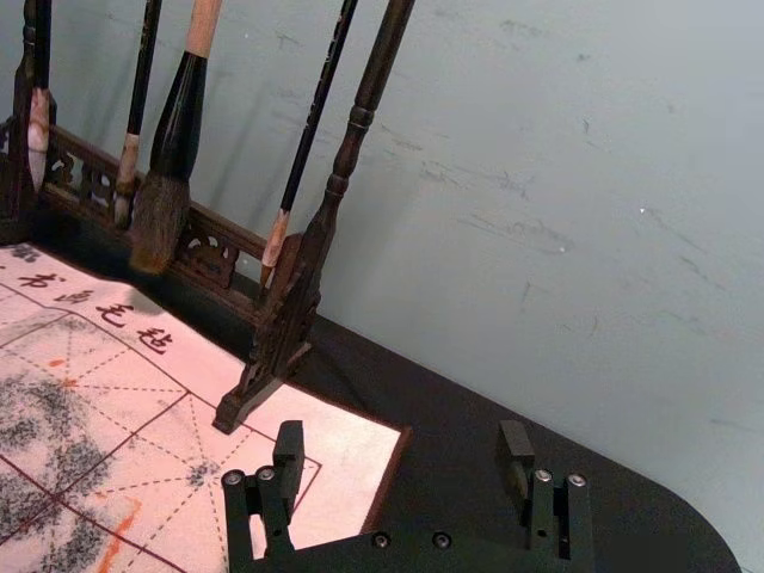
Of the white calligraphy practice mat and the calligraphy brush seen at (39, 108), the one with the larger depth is the calligraphy brush.
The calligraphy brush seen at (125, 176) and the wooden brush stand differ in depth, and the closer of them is the calligraphy brush.
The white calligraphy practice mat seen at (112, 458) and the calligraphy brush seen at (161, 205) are 14.8 cm apart.
